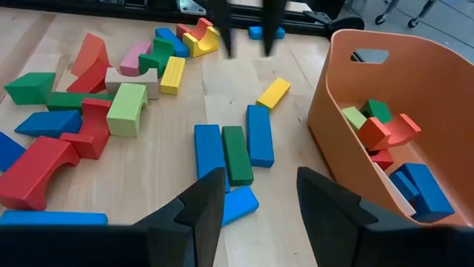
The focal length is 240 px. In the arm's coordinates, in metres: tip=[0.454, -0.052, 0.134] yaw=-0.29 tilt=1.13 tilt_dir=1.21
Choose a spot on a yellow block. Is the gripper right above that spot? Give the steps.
Yellow block: at (170, 84)
Going straight down, the gripper lands at: (230, 263)
Offset right in the picture ~ -0.087 m
Offset up in the picture ~ 0.206 m
Picture right, in the arm's axes = (cos(yaw), sin(yaw)) = (cos(-0.29), sin(-0.29)) = (0.958, -0.286)
Picture up, in the arm's axes = (-sin(yaw), cos(yaw)) = (0.286, 0.958)
Move = offset right * picture right + offset up * picture up = -0.087 * (0.958, -0.286) + 0.206 * (0.286, 0.958) = (-0.024, 0.222) m
Target = tip + move = (0.454, -0.052) + (-0.024, 0.222) = (0.430, 0.170) m
Distance to move = sqrt((-0.024)**2 + 0.222**2) = 0.223 m
Lined up (within 0.02 m)? 0.223 >= 0.02, so no
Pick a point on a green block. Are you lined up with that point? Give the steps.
Green block: at (238, 160)
Going straight down, the gripper lands at: (230, 263)
Offset right in the picture ~ 0.004 m
Offset up in the picture ~ 0.097 m
Picture right, in the arm's axes = (cos(yaw), sin(yaw)) = (cos(-0.29), sin(-0.29)) = (0.958, -0.286)
Picture up, in the arm's axes = (-sin(yaw), cos(yaw)) = (0.286, 0.958)
Move = offset right * picture right + offset up * picture up = 0.004 * (0.958, -0.286) + 0.097 * (0.286, 0.958) = (0.032, 0.092) m
Target = tip + move = (0.454, -0.052) + (0.032, 0.092) = (0.486, 0.040) m
Distance to move = sqrt(0.032**2 + 0.092**2) = 0.097 m
Lined up (within 0.02 m)? 0.097 >= 0.02, so no
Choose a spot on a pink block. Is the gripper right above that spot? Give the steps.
Pink block: at (142, 48)
Going straight down, the gripper lands at: (230, 263)
Offset right in the picture ~ -0.144 m
Offset up in the picture ~ 0.280 m
Picture right, in the arm's axes = (cos(yaw), sin(yaw)) = (cos(-0.29), sin(-0.29)) = (0.958, -0.286)
Picture up, in the arm's axes = (-sin(yaw), cos(yaw)) = (0.286, 0.958)
Move = offset right * picture right + offset up * picture up = -0.144 * (0.958, -0.286) + 0.280 * (0.286, 0.958) = (-0.058, 0.309) m
Target = tip + move = (0.454, -0.052) + (-0.058, 0.309) = (0.396, 0.257) m
Distance to move = sqrt((-0.058)**2 + 0.309**2) = 0.314 m
Lined up (within 0.02 m)? 0.314 >= 0.02, so no
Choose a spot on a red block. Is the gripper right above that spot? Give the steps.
Red block: at (49, 153)
Going straight down, the gripper lands at: (230, 263)
Offset right in the picture ~ -0.166 m
Offset up in the picture ~ 0.070 m
Picture right, in the arm's axes = (cos(yaw), sin(yaw)) = (cos(-0.29), sin(-0.29)) = (0.958, -0.286)
Picture up, in the arm's axes = (-sin(yaw), cos(yaw)) = (0.286, 0.958)
Move = offset right * picture right + offset up * picture up = -0.166 * (0.958, -0.286) + 0.070 * (0.286, 0.958) = (-0.139, 0.115) m
Target = tip + move = (0.454, -0.052) + (-0.139, 0.115) = (0.315, 0.063) m
Distance to move = sqrt((-0.139)**2 + 0.115**2) = 0.180 m
Lined up (within 0.02 m)? 0.180 >= 0.02, so no
